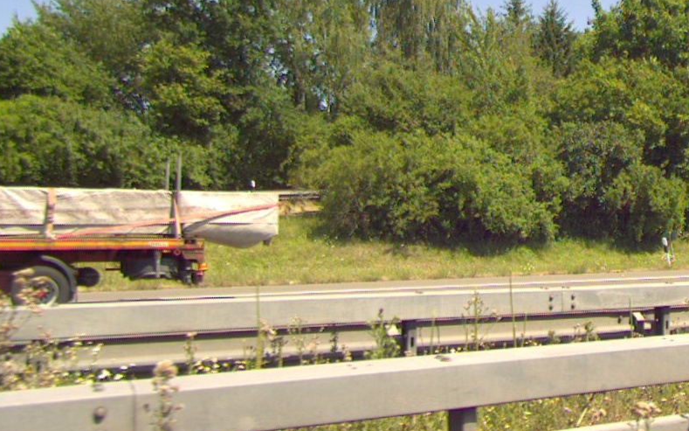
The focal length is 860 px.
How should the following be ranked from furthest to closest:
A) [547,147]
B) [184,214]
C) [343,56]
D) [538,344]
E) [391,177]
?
[343,56] → [547,147] → [391,177] → [184,214] → [538,344]

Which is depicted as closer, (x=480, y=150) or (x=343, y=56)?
(x=480, y=150)

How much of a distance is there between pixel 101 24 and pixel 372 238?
25.0 m

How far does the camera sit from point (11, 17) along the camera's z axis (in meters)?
46.3

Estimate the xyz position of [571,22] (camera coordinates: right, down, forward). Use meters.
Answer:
(16.82, -13.88, 62.21)

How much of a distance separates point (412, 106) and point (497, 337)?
25.9 metres

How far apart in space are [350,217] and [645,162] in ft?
53.8

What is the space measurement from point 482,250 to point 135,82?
30.4 m

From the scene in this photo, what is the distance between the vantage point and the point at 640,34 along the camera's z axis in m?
36.2

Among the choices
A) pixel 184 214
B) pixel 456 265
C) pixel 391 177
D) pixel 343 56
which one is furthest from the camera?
pixel 343 56

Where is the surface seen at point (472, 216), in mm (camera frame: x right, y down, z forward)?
(4383, 55, 29220)

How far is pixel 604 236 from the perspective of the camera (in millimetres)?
30882

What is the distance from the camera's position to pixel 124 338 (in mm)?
5245

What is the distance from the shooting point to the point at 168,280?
15.2 m

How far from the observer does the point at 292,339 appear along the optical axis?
552 cm

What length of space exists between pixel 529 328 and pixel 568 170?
2490 cm

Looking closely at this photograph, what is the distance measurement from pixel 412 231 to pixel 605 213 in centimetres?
812

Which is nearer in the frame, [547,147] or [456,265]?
[456,265]

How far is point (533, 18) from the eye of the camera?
62.2 m

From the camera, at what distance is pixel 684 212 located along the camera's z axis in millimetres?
32707

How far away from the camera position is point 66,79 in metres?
45.3

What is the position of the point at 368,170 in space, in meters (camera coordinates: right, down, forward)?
(0.79, -1.35, 27.23)

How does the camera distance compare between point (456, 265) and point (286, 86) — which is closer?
point (456, 265)
